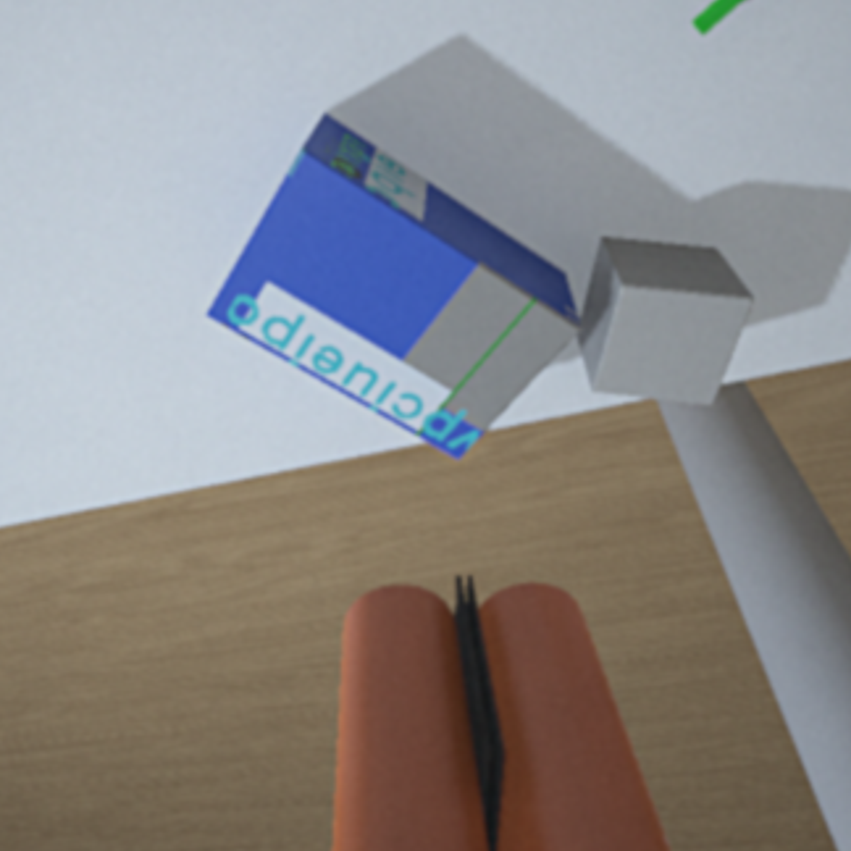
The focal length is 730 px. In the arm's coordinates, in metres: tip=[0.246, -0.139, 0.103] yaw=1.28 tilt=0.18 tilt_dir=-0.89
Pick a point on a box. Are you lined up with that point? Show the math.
Box: at (395, 292)
Going straight down, the gripper lands at: (459, 259)
Error right in the image ≈ -0.017 m
Error up in the image ≈ -0.010 m
Image right, in the arm's axes = (cos(yaw), sin(yaw)) = (cos(1.28), sin(1.28)) = (0.287, 0.958)
Image up, in the arm's axes = (-sin(yaw), cos(yaw)) = (-0.958, 0.287)
Move = error right × image right + error up × image up = -0.017 × (0.287, 0.958) + (-0.010) × (-0.958, 0.287) = (0.005, -0.019) m
Goal = tip + move = (0.246, -0.139) + (0.005, -0.019) = (0.251, -0.158) m
Length of the move = √(0.005² + (-0.019)²) = 0.01965 m
Lined up (within 0.02 m)? 0.01965 < 0.02, so yes
